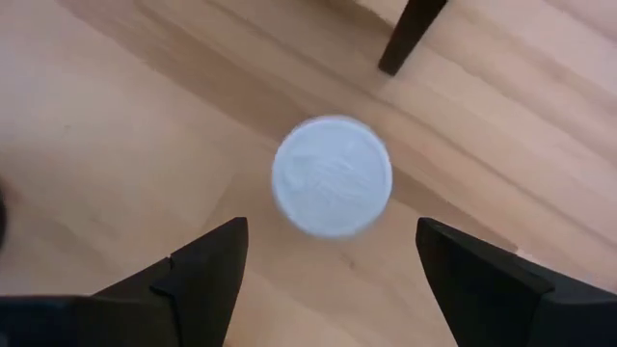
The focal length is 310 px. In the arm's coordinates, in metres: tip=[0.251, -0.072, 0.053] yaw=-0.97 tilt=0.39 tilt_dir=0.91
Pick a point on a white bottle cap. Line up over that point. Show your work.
White bottle cap: at (334, 175)
Going straight down, the gripper lands at: (336, 227)
Gap right in the image ≈ -0.001 m
Gap up in the image ≈ 0.019 m
Image right, in the arm's axes = (cos(yaw), sin(yaw)) = (cos(-0.97), sin(-0.97)) = (0.565, -0.825)
Image up, in the arm's axes = (-sin(yaw), cos(yaw)) = (0.825, 0.565)
Move = gap right × image right + gap up × image up = -0.001 × (0.565, -0.825) + 0.019 × (0.825, 0.565) = (0.015, 0.012) m
Target = tip + move = (0.251, -0.072) + (0.015, 0.012) = (0.266, -0.060) m
Length of the move = √(0.015² + 0.012²) = 0.019 m
Already lined up (within 0.02 m)? 0.019 < 0.02, so yes
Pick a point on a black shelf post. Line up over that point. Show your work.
Black shelf post: at (409, 35)
Going straight down, the gripper lands at: (336, 227)
Gap right in the image ≈ 0.030 m
Gap up in the image ≈ 0.080 m
Image right, in the arm's axes = (cos(yaw), sin(yaw)) = (cos(-0.97), sin(-0.97)) = (0.565, -0.825)
Image up, in the arm's axes = (-sin(yaw), cos(yaw)) = (0.825, 0.565)
Move = gap right × image right + gap up × image up = 0.030 × (0.565, -0.825) + 0.080 × (0.825, 0.565) = (0.083, 0.020) m
Target = tip + move = (0.251, -0.072) + (0.083, 0.020) = (0.334, -0.052) m
Length of the move = √(0.083² + 0.020²) = 0.085 m
Already lined up (within 0.02 m)? 0.085 ≥ 0.02, so no
